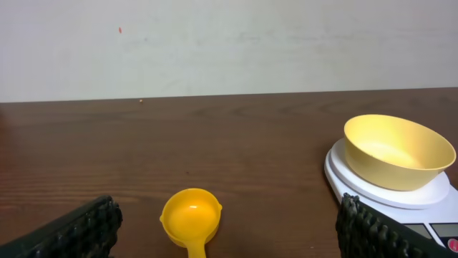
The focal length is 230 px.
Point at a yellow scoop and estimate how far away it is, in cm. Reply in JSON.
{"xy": [191, 212], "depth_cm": 28.2}
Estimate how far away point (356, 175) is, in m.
0.297
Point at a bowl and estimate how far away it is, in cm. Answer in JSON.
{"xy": [398, 153], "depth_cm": 32.3}
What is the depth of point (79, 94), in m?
0.580
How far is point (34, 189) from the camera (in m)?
0.328
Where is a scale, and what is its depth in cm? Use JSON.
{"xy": [422, 208], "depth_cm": 26.5}
